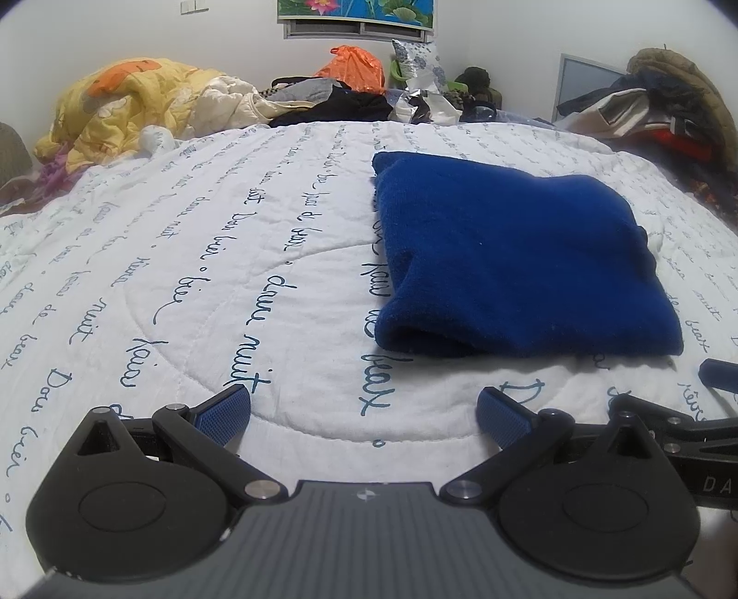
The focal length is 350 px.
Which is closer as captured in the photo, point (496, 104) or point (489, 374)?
point (489, 374)

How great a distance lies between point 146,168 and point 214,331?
410 mm

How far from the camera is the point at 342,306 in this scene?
0.20 meters

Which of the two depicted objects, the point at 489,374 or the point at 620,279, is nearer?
the point at 489,374

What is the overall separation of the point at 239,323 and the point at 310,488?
5.47 inches

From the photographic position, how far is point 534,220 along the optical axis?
0.21 meters

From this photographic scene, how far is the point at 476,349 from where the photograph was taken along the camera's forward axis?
16.4 centimetres

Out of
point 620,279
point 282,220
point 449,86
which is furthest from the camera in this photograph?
point 449,86

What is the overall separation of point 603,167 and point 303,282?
65.9 centimetres

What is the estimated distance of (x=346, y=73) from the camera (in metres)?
1.25

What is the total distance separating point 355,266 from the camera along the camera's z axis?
229 millimetres

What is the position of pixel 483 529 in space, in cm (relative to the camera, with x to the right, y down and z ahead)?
(2.1, 3.9, 4.9)

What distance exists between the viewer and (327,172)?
385 mm

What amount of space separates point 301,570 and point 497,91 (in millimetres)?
3012

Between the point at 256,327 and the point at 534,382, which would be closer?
the point at 534,382

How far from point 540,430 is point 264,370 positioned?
0.413 ft

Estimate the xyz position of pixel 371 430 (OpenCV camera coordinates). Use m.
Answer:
(0.003, 0.051, 0.137)

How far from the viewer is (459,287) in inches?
6.29

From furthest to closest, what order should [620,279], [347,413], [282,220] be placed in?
[282,220], [620,279], [347,413]

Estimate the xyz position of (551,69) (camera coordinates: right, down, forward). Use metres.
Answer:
(1.335, -1.712, 1.737)

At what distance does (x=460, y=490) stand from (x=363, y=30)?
259.8 cm

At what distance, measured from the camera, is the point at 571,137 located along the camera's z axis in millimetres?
681

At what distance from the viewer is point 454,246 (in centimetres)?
17.8
